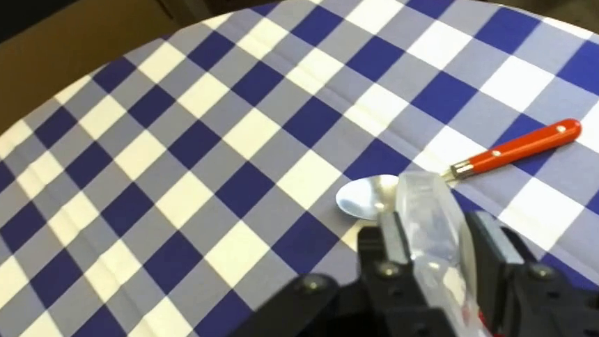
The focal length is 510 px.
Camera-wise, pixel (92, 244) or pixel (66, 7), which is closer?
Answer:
pixel (92, 244)
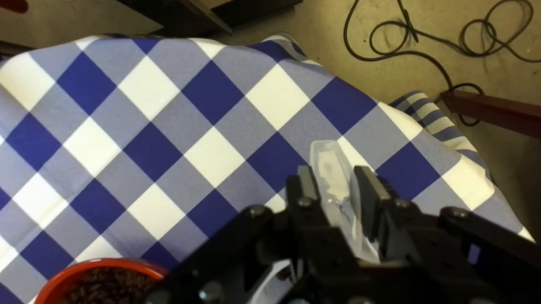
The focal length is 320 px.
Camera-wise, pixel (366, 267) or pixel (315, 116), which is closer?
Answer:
pixel (366, 267)
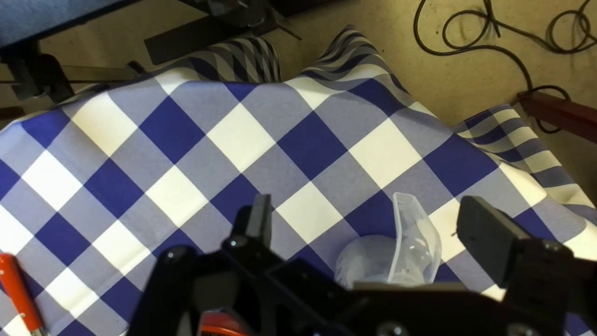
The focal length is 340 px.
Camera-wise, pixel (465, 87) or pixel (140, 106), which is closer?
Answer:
pixel (140, 106)
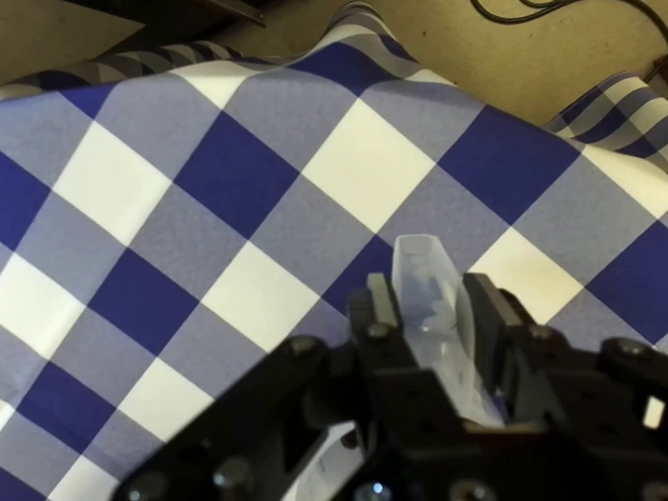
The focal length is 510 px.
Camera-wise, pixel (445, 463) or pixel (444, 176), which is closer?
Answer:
pixel (445, 463)
